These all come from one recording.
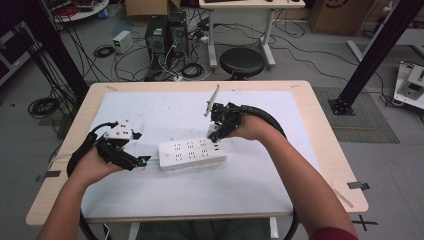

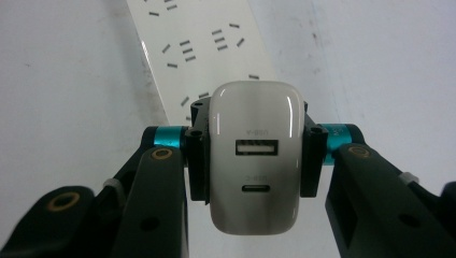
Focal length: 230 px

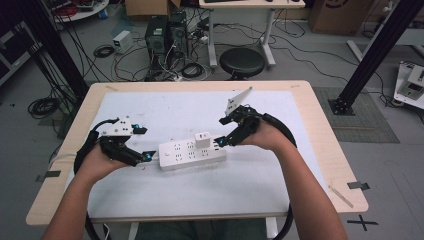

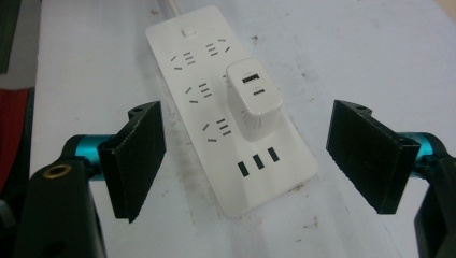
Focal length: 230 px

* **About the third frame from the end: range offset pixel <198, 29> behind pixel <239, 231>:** 7.9 centimeters
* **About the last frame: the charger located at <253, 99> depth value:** 16.0 centimeters
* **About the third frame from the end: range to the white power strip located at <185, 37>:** 17.4 centimeters
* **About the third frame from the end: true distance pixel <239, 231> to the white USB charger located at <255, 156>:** 3.3 centimeters
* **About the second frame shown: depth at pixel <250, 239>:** 19.2 centimeters
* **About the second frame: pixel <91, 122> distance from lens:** 19.5 centimeters
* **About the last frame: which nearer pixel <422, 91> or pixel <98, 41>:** Pixel <422, 91>
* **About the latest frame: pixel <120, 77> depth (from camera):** 26.5 centimeters
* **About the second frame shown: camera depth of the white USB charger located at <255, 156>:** 9.0 centimeters
